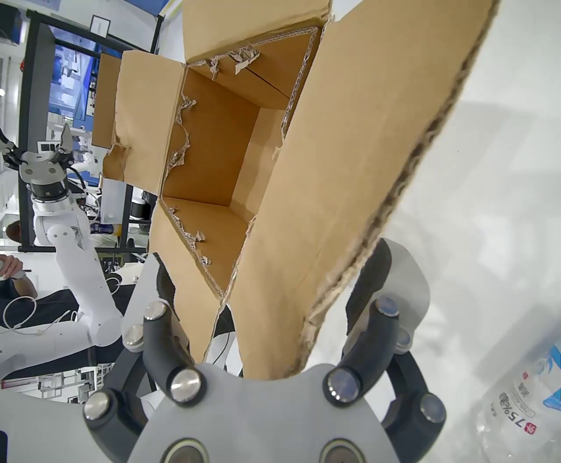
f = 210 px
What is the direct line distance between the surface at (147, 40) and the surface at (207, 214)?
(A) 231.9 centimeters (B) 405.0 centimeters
(B)
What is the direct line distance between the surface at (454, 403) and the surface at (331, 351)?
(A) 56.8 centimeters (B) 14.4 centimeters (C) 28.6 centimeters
(B)
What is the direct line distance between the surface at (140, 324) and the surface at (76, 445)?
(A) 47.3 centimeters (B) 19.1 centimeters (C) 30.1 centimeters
(A)
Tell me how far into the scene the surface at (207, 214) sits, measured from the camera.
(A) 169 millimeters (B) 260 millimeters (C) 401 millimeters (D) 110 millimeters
(C)
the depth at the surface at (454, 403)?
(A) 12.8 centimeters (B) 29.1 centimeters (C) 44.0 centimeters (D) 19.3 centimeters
(D)
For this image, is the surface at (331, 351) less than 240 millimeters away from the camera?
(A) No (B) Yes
(A)
